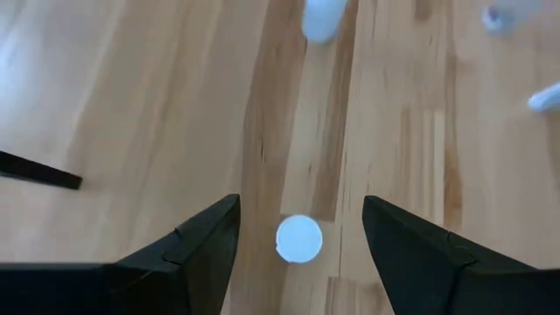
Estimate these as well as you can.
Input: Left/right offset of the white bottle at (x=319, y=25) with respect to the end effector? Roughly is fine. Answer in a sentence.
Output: The off-center distance of the white bottle at (x=319, y=25) from the gripper centerline is 0.02 meters right.
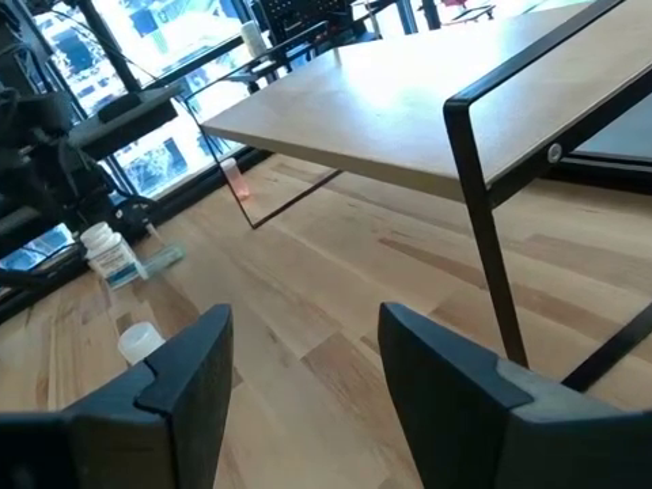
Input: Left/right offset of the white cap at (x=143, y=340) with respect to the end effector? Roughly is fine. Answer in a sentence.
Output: The off-center distance of the white cap at (x=143, y=340) from the gripper centerline is 0.11 meters left.
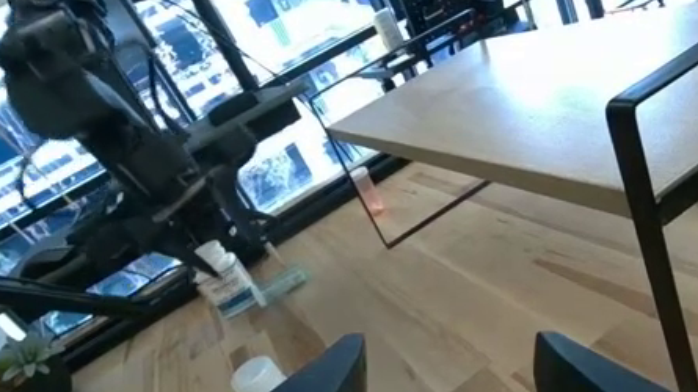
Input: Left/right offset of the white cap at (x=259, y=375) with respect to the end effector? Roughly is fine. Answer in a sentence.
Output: The off-center distance of the white cap at (x=259, y=375) from the gripper centerline is 0.12 meters left.
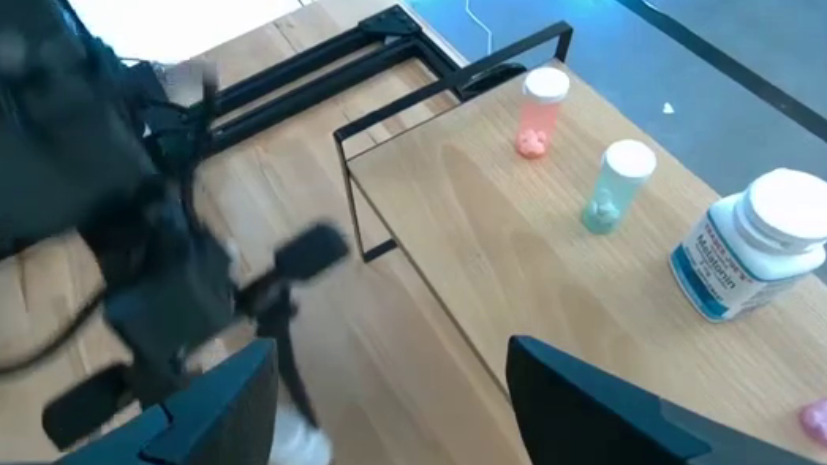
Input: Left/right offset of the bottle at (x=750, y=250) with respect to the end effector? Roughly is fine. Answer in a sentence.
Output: The off-center distance of the bottle at (x=750, y=250) from the gripper centerline is 0.19 meters right.
